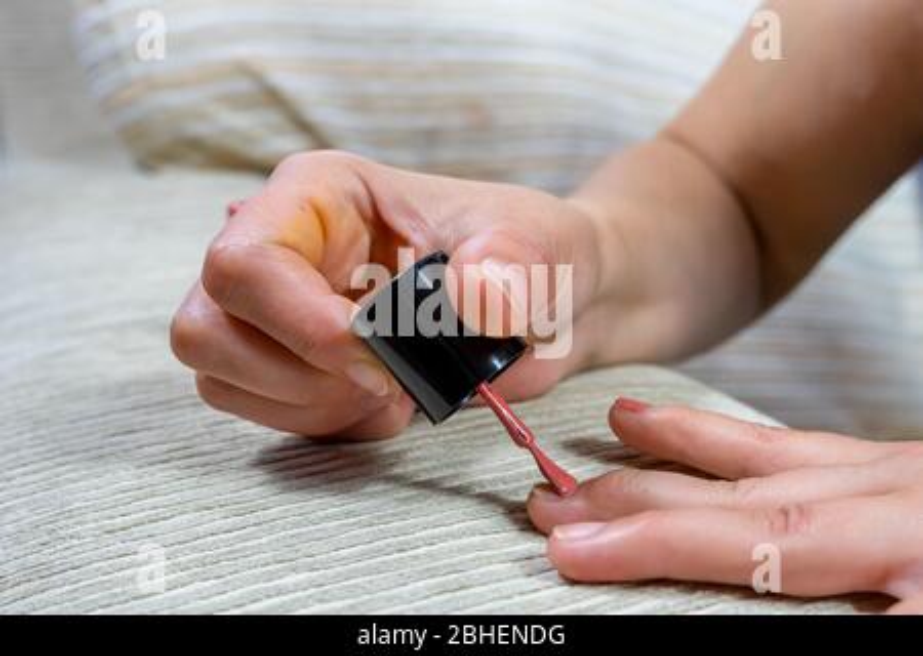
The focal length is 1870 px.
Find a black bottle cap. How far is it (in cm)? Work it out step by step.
Location: (431, 341)
Endpoints: (384, 288), (474, 392)
Span in pixels = √((474 − 384)² + (392 − 288)²) = 138 px
Actual span ≈ 2.5 cm
Depth = focal length × actual span / span in pixels = 1870 × 2.5 / 138 = 33.9 cm
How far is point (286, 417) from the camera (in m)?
0.37
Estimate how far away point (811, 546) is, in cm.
31.6
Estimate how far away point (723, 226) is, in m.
0.47
